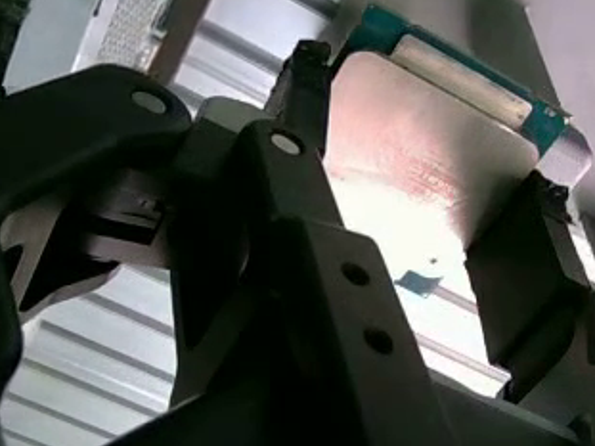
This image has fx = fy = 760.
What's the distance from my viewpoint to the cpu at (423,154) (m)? I'd estimate 0.147 m.
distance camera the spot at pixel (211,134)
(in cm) I'd estimate 11.4 cm.
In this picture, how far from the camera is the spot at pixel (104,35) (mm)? It's 232 mm away.
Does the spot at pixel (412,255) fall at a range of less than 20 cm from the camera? Yep.
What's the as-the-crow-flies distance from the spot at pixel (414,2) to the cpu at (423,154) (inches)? 9.1 in
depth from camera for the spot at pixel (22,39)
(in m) I'd estimate 0.210 m.
